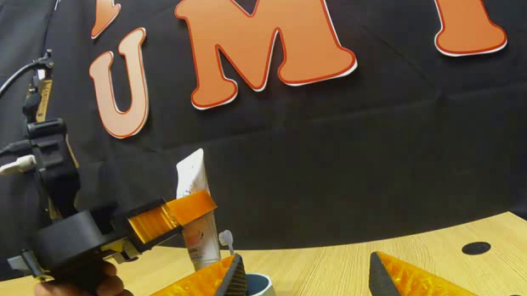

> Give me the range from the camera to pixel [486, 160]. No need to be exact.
Approximately 0.40 meters.
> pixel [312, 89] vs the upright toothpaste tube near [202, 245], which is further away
Farther: pixel [312, 89]
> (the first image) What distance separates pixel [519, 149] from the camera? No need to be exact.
It's roughly 0.36 meters from the lens.
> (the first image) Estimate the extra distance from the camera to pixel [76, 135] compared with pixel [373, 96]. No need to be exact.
Roughly 0.42 meters.
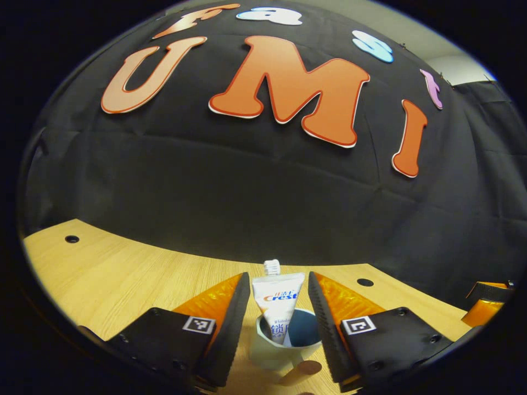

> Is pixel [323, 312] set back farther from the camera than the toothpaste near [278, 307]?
Nope
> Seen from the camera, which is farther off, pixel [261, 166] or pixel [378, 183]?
The farther one is pixel [378, 183].
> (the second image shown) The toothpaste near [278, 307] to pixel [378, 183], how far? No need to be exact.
About 0.53 meters apart.
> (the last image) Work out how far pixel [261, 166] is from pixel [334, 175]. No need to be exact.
Around 0.20 meters, point to point.
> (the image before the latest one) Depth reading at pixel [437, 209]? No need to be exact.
0.47 meters.
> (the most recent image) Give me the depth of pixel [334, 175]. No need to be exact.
Roughly 0.44 meters from the viewpoint.
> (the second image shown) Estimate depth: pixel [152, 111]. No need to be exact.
Depth: 0.32 meters.
